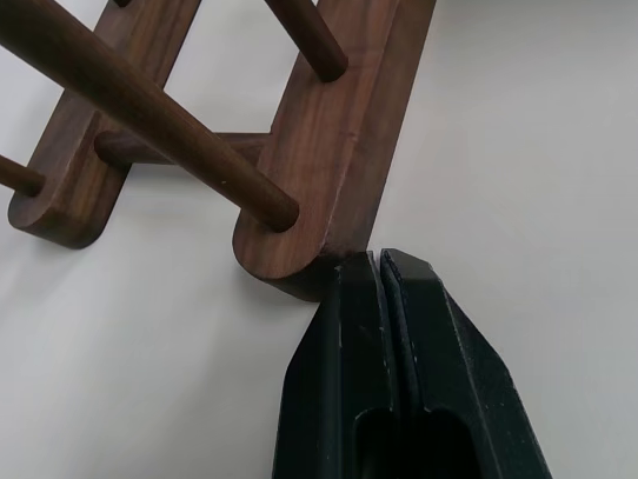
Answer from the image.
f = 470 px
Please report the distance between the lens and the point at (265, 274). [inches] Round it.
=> 4
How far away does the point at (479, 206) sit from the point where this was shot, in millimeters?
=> 97
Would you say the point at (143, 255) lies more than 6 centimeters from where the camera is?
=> Yes.
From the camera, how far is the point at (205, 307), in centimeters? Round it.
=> 12
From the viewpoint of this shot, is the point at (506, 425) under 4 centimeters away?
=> No.
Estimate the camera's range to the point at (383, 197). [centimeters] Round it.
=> 11
